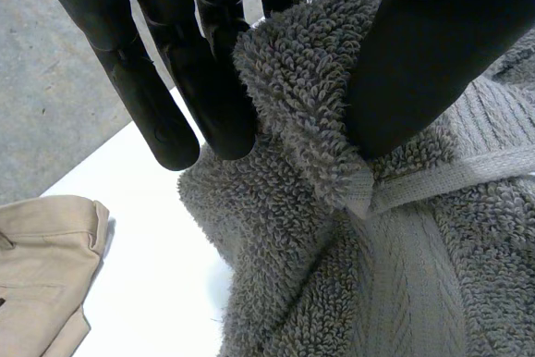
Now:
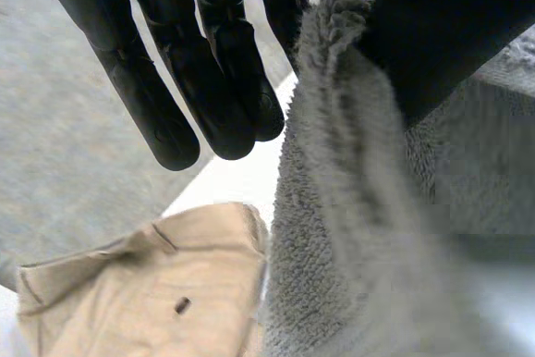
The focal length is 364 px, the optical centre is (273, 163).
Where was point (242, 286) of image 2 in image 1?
[63, 287]
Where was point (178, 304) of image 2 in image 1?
out of view
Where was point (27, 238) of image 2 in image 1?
out of view
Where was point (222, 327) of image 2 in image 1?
[25, 332]
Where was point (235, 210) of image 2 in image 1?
[73, 205]
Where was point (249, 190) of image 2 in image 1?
[113, 187]
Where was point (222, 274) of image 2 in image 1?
[49, 273]
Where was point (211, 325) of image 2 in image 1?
[14, 329]
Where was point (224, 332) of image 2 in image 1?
[25, 338]
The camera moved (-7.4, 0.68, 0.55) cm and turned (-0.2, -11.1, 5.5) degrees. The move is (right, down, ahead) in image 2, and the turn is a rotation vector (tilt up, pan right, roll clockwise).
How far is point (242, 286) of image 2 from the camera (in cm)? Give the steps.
Same point in image 1: (63, 287)
Lens distortion: small
With the camera's turn undone = (63, 287) rotated by (0.2, 11.1, -5.5) degrees = (160, 290)
Parallax in x = 160 - 242 = -82 px
Pixels from centre = 160 - 273 = -113 px
Depth = (focal length × move right - pixels from centre × move ahead) / parallax = (364 × (-7.4) - (-113) × 0.55) / (-82) = (-2693.6 - (-62.15)) / (-82) = -2631.45 / (-82) = 32.1 cm
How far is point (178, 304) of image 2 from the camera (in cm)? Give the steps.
Same point in image 1: out of view, so can't triangulate
Depth ≈ 33.6 cm
